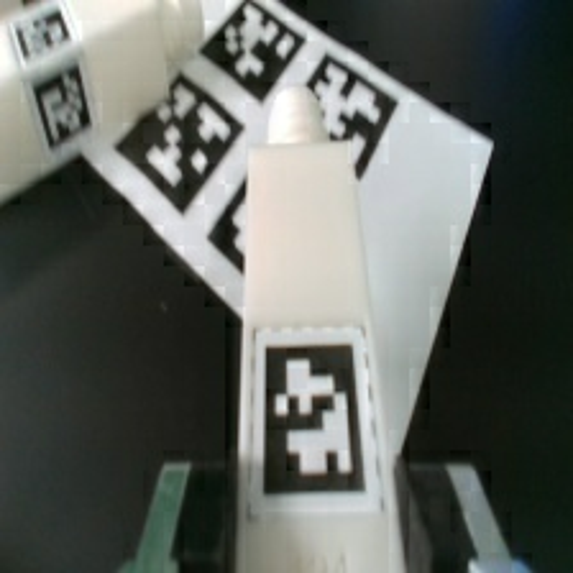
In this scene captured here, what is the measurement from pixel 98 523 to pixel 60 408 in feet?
0.106

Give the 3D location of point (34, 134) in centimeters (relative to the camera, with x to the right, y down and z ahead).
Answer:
(-11.9, -3.8, 18.8)

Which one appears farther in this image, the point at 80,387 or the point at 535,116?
the point at 535,116

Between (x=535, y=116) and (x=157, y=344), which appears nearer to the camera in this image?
(x=157, y=344)

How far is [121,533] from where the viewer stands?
134mm

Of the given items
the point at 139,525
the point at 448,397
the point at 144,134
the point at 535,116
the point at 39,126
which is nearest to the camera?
the point at 139,525

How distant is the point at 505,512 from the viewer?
142 millimetres

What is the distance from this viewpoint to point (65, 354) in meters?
0.159

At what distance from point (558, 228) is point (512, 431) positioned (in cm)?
7.8

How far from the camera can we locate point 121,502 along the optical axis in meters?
0.138

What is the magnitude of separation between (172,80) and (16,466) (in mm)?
137

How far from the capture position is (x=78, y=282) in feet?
0.566

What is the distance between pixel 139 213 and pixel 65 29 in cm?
5.9

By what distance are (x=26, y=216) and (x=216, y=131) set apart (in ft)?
0.298

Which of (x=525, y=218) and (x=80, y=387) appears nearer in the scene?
(x=80, y=387)

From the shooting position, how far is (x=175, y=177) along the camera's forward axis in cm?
19.9

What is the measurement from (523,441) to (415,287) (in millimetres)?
53

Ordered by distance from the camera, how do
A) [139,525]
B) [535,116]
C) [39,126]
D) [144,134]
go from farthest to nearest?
[535,116] → [144,134] → [39,126] → [139,525]

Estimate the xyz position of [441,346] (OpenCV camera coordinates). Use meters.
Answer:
(0.062, 0.015, 0.167)

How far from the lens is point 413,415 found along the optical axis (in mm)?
155

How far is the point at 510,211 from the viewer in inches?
7.90

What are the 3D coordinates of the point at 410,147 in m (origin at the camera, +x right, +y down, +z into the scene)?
(0.064, -0.041, 0.217)

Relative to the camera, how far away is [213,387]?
6.14 inches
